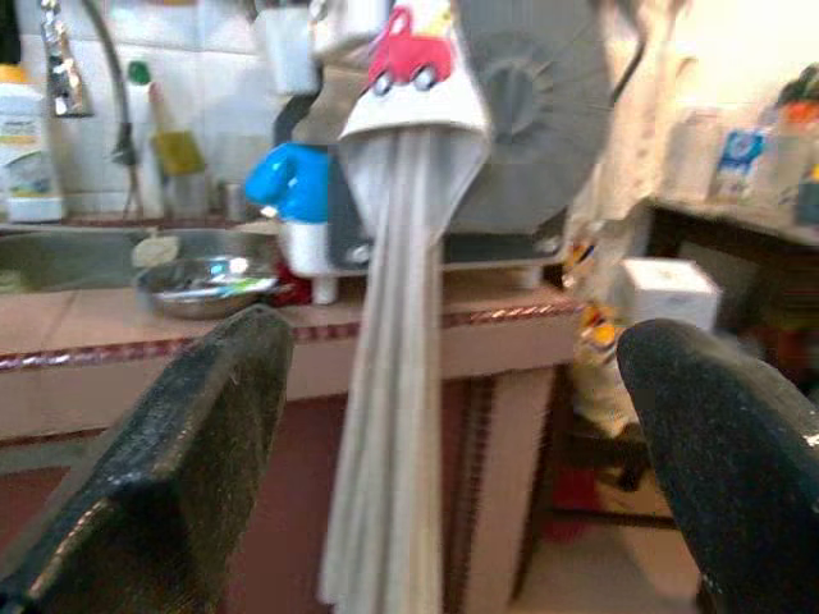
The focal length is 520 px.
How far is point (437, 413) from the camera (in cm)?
56.8
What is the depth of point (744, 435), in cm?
6.6
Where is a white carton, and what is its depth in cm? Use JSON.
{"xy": [658, 287], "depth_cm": 92.9}
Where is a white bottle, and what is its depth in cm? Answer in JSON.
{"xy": [30, 188], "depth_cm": 80.2}
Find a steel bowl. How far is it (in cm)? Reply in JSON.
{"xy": [192, 288], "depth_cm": 53.5}
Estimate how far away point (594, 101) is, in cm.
50.1
